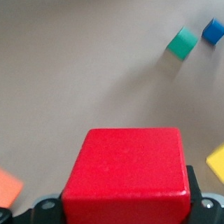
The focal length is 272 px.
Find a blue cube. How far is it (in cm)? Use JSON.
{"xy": [213, 31], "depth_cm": 81.8}
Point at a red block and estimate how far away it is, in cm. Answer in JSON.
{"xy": [127, 176], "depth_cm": 10.9}
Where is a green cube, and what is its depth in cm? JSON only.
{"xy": [182, 42], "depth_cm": 64.6}
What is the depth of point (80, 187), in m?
0.104
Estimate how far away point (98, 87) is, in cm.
45.0
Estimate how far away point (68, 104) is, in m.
0.396
